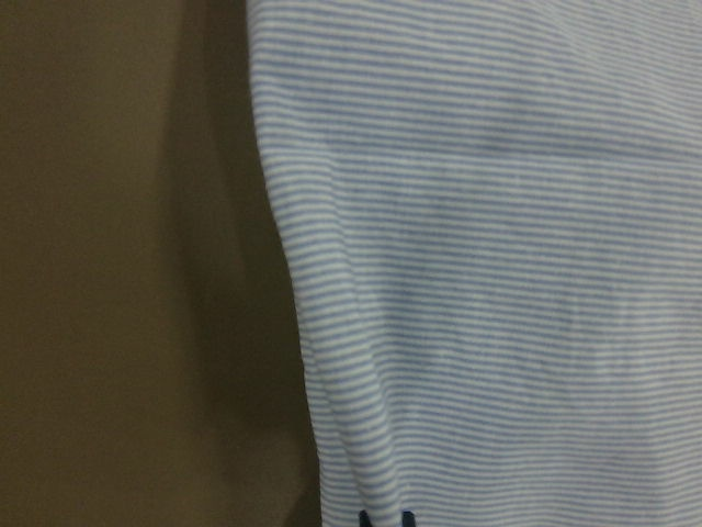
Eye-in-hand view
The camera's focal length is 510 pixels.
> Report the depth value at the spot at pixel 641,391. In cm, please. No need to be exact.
17 cm
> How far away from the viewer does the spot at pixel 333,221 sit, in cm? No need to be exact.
14 cm
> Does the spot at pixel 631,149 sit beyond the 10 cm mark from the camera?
yes
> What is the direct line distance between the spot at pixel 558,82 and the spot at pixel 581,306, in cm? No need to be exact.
7 cm
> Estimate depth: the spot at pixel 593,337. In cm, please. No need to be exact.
17 cm
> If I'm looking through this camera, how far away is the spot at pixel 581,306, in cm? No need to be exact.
16 cm
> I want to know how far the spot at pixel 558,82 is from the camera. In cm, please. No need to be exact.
15 cm
